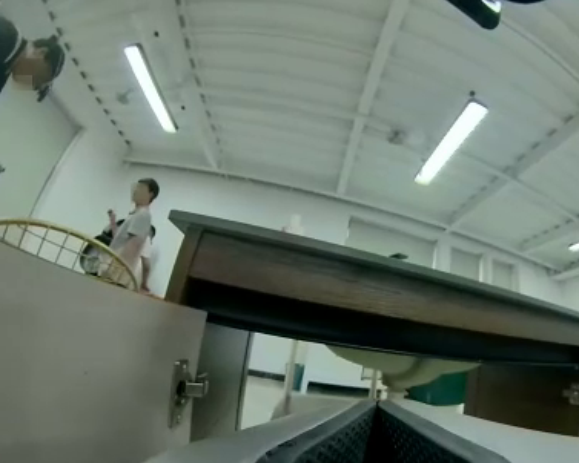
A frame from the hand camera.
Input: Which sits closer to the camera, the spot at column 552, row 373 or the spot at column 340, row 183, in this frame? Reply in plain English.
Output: The nearer to the camera, of the spot at column 552, row 373 and the spot at column 340, row 183, is the spot at column 552, row 373.
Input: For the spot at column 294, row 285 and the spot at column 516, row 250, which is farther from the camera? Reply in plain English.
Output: Between the spot at column 294, row 285 and the spot at column 516, row 250, the more distant from the lens is the spot at column 516, row 250.
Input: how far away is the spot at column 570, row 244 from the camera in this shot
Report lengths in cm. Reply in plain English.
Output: Looking through the camera, the spot at column 570, row 244 is about 201 cm away.
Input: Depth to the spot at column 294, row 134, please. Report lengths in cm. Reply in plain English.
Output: The spot at column 294, row 134 sits 283 cm from the camera.
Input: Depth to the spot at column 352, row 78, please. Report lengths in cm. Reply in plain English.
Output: The camera is separated from the spot at column 352, row 78 by 198 cm.
